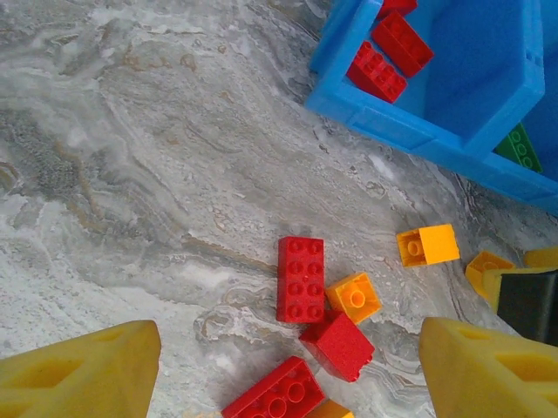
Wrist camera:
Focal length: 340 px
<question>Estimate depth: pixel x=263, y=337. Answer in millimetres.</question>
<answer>approx. 256 millimetres</answer>
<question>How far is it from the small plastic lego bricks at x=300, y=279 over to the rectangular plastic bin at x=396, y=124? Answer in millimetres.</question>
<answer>approx. 152 millimetres</answer>
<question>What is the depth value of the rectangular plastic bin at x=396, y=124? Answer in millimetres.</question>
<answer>approx. 288 millimetres</answer>
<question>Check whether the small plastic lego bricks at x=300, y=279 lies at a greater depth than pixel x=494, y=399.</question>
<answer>yes</answer>
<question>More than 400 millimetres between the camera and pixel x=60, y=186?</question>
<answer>no</answer>
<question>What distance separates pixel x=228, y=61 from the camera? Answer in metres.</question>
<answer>approx. 0.302 metres</answer>
